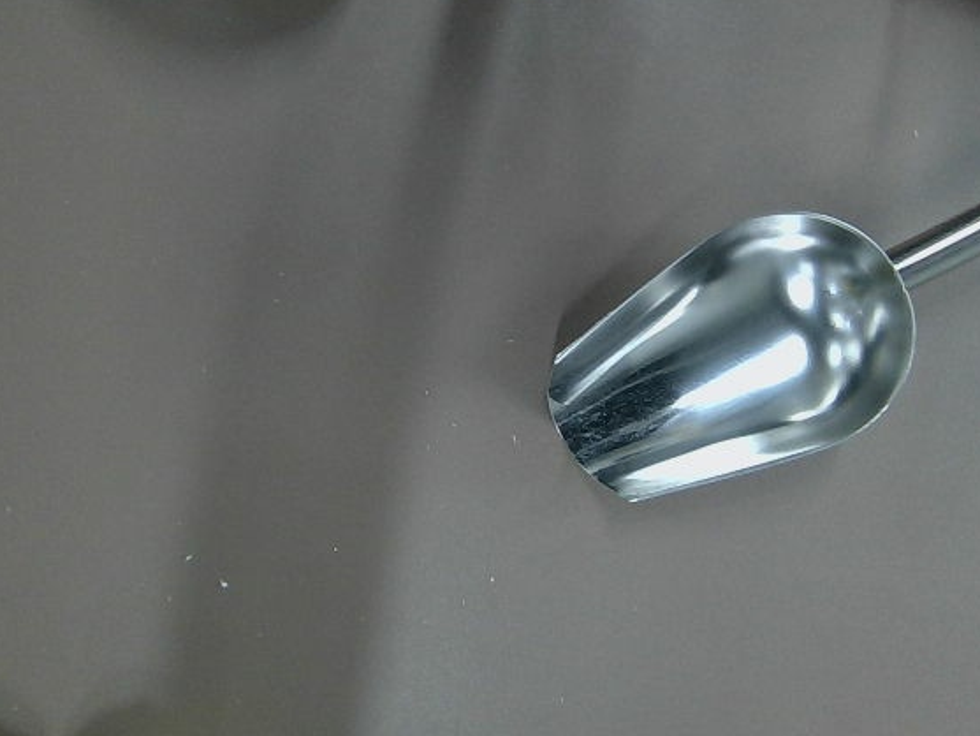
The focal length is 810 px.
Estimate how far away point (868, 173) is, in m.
0.360
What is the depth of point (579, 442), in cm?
35.5
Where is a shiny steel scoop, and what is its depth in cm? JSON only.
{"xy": [734, 361], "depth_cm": 34.3}
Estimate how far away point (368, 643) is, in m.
0.359
